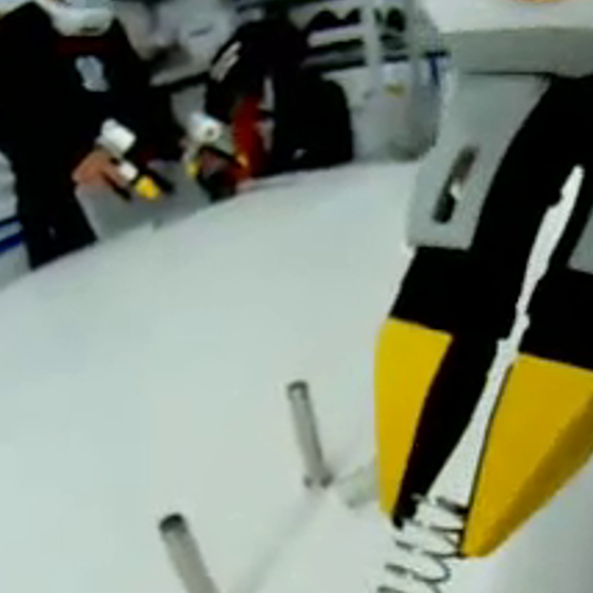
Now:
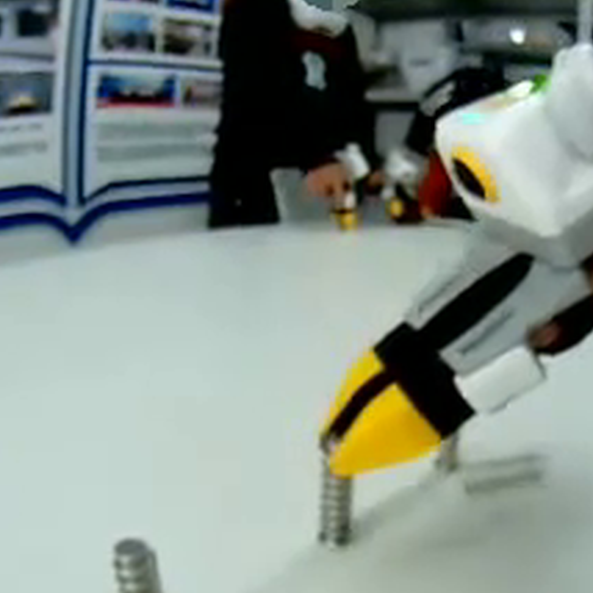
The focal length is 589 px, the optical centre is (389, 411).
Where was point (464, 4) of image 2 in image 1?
out of view
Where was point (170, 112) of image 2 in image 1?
out of view
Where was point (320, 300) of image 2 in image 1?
[148, 316]
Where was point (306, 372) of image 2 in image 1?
[147, 411]
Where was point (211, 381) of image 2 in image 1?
[53, 457]
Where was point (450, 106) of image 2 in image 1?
[239, 66]
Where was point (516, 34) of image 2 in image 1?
out of view
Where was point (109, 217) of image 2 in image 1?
out of view
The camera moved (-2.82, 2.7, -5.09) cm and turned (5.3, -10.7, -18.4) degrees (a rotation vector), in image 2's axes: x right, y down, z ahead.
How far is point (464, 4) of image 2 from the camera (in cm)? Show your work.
Match in image 1: out of view, so can't triangulate
Depth ≈ 231.9 cm
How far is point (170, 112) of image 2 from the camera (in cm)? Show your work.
Match in image 1: out of view, so can't triangulate
Depth ≈ 210.8 cm
